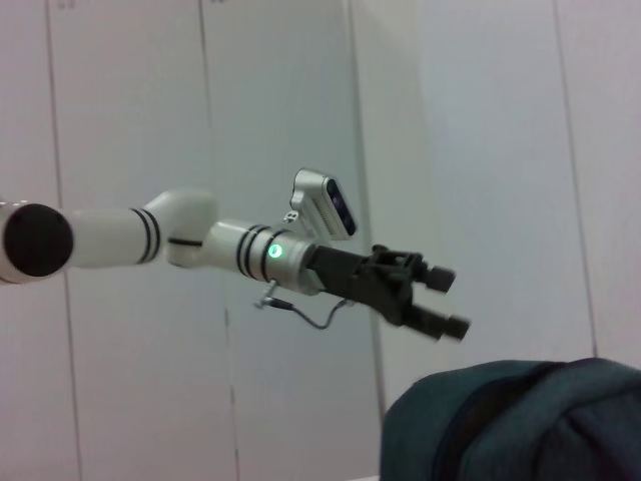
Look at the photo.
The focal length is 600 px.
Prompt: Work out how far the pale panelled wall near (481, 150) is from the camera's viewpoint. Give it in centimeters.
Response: roughly 93.6 centimeters

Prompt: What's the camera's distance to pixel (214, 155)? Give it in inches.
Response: roughly 61.0 inches

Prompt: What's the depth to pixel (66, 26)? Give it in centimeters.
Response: roughly 153.6 centimeters

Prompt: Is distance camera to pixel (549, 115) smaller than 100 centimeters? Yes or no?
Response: yes

